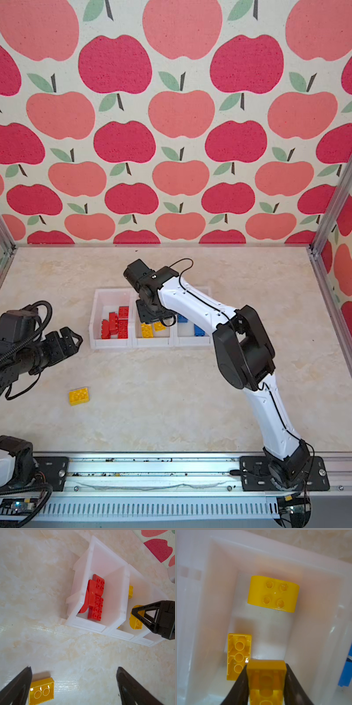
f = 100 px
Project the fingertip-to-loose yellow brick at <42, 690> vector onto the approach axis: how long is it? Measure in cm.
4.9 centimetres.
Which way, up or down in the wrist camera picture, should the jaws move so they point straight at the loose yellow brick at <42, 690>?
Down.
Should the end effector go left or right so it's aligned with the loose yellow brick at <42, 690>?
Left.
